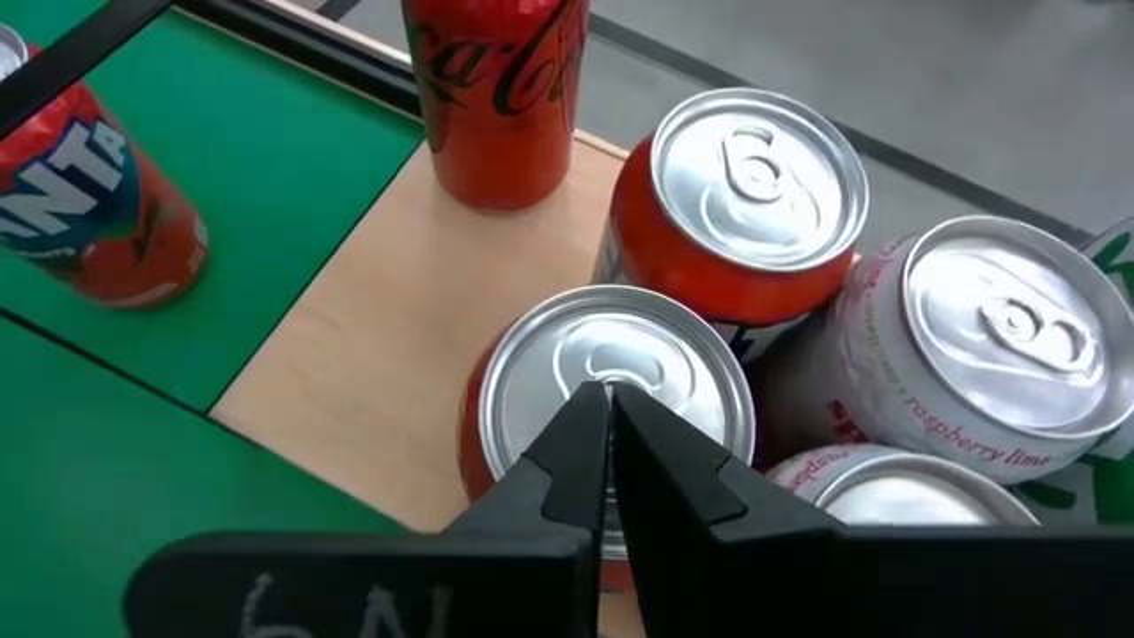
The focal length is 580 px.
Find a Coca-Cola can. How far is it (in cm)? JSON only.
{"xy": [498, 89], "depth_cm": 19.5}
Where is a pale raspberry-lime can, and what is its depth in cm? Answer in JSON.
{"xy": [993, 346], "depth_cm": 12.4}
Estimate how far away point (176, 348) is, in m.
0.276
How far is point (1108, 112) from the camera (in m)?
1.587
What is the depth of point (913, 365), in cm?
12.3
